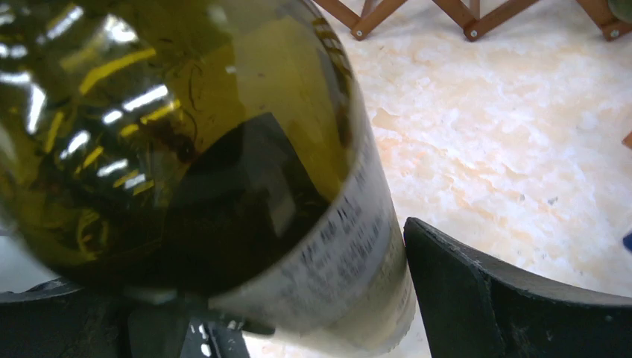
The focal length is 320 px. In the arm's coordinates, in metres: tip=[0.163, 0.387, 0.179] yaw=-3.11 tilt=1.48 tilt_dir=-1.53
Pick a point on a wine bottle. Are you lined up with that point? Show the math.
Wine bottle: at (124, 182)
Where the gripper would land, going straight down: (341, 311)
Gap right in the picture ≈ -0.016 m
Gap up in the picture ≈ -0.037 m (as if seen from straight overhead; perspective puts the point's pixel above the landing spot)
Picture right, in the arm's axes = (cos(yaw), sin(yaw)) = (cos(-3.11), sin(-3.11)) = (-1.000, -0.032)
Picture up, in the arm's axes = (-sin(yaw), cos(yaw)) = (0.032, -1.000)
Move = gap right × picture right + gap up × picture up = -0.016 × (-1.000, -0.032) + (-0.037) × (0.032, -1.000) = (0.015, 0.038) m
Goal = tip + move = (0.163, 0.387) + (0.015, 0.038) = (0.178, 0.425) m
Distance to move = √(0.015² + 0.038²) = 0.041 m
Lined up (within 0.02 m)? 0.041 ≥ 0.02, so no
